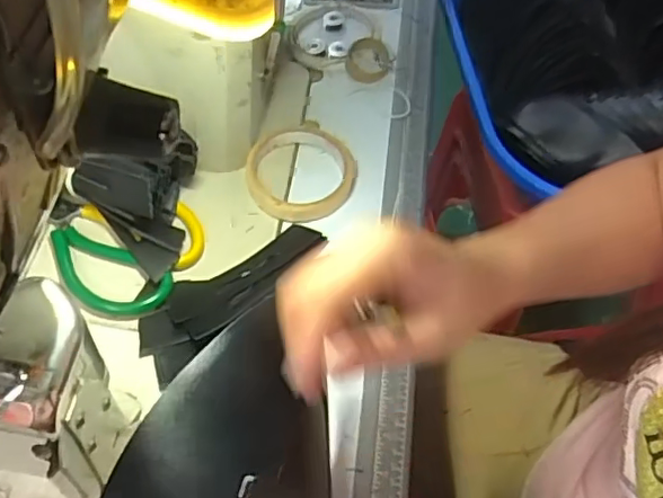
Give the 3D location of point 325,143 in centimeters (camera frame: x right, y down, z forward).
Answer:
(-0.6, -9.2, 55.8)

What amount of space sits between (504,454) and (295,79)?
383 mm

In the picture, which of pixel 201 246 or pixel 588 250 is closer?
pixel 588 250

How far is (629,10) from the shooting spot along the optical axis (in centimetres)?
88.8

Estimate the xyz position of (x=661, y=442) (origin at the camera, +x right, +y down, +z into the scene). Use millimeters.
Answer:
(145, 85, 293)

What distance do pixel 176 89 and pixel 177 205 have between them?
0.100 meters

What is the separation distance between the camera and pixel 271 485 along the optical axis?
269 millimetres

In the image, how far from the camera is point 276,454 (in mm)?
280

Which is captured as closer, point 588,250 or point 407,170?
point 588,250

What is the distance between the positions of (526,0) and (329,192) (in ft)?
1.630

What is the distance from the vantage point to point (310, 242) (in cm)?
50.7

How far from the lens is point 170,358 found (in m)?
0.440

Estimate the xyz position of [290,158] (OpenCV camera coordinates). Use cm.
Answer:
(-3.6, -7.9, 55.7)

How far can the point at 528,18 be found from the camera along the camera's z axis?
2.703ft

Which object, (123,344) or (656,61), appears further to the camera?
(656,61)

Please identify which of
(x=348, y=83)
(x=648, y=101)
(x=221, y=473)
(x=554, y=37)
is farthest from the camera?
(x=554, y=37)

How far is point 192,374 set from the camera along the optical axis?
27.8 centimetres

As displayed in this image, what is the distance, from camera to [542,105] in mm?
707

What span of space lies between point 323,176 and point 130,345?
20.4 centimetres

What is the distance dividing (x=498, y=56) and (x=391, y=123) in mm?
297

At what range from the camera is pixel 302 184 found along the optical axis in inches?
20.86

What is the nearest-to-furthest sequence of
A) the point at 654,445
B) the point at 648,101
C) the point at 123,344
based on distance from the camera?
the point at 654,445 < the point at 123,344 < the point at 648,101
